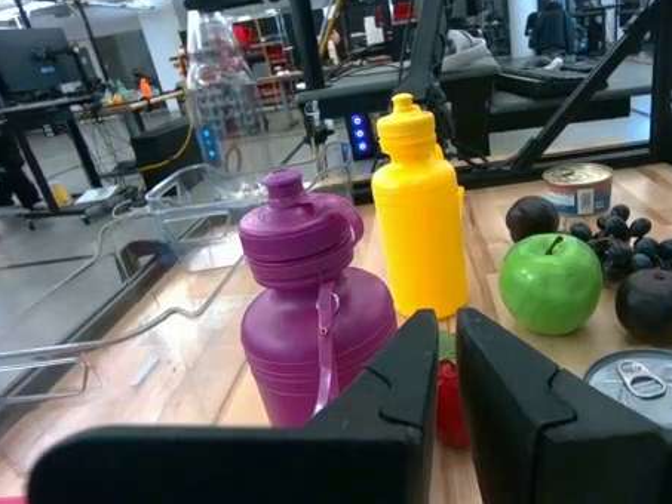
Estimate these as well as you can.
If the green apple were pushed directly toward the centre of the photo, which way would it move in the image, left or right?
left
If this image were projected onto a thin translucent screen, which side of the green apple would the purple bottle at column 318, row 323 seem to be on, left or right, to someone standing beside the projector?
left
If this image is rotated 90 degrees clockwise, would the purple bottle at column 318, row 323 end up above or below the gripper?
above
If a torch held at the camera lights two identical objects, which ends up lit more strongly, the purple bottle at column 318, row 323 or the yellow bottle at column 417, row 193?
the purple bottle
